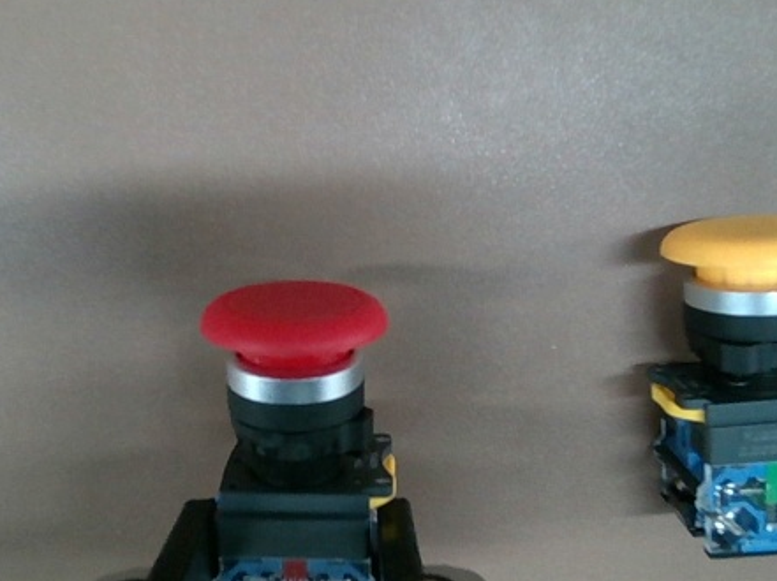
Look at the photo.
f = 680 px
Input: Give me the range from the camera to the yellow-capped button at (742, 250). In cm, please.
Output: 14.7
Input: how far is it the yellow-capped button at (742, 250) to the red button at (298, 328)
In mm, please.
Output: 98
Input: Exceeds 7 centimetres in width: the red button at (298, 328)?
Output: no
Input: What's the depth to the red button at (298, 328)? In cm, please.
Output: 13.2
